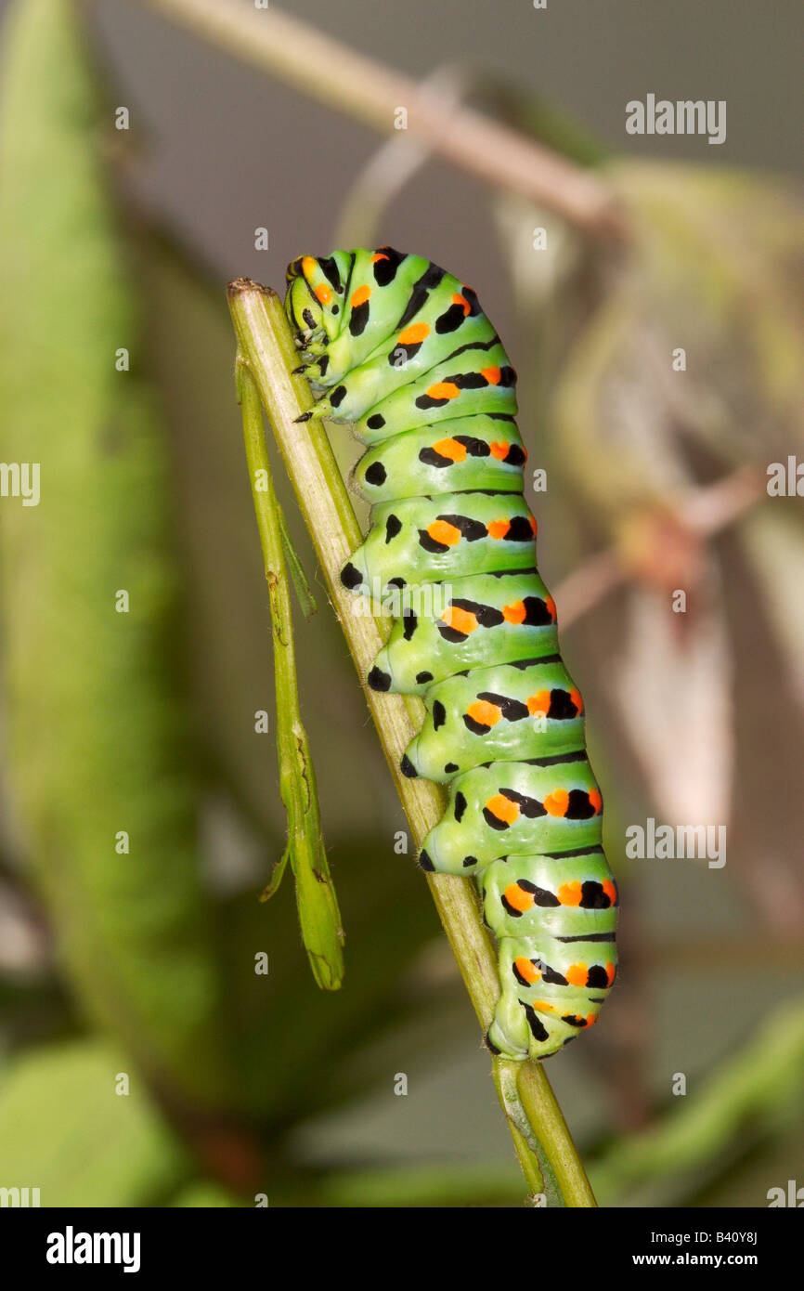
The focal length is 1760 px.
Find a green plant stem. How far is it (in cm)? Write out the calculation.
Pixel: (396, 718)
Opposite edges: (241, 279), (564, 1202)
Apparent size = √((564 − 241)² + (1202 − 279)²) = 978 px
Physical size ≈ 4.8 cm
Distance = focal length × physical size / apparent size = 1760 × 4.8 / 978 = 8.6 cm
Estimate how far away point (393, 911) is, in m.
0.13
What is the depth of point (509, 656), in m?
0.10
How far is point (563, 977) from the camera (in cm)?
10.0
